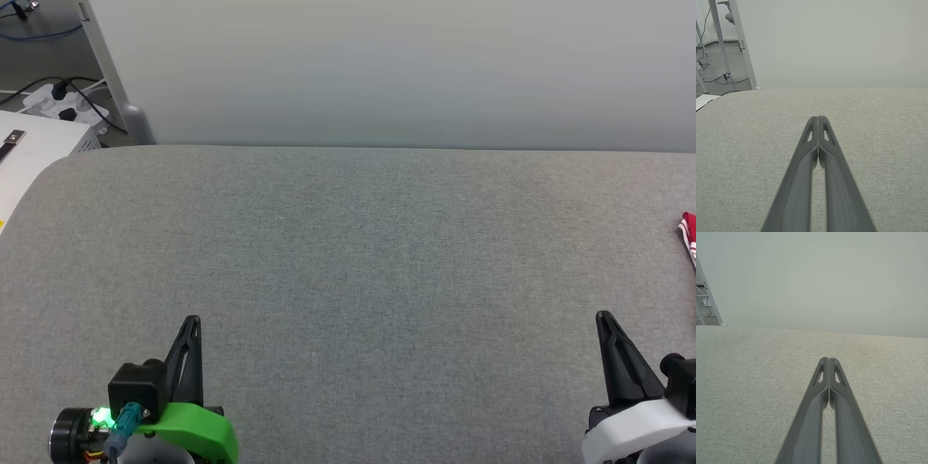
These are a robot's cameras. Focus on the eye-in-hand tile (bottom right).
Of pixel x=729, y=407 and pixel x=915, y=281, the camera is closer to pixel x=729, y=407.
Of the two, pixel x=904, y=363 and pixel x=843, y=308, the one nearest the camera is pixel x=904, y=363.
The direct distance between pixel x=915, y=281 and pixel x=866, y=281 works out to 16.3 cm.
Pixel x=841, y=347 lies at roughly 38.1 cm from the camera.
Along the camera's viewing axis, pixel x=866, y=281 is 55.2 cm out.
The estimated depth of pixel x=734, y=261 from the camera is 65.9 cm.
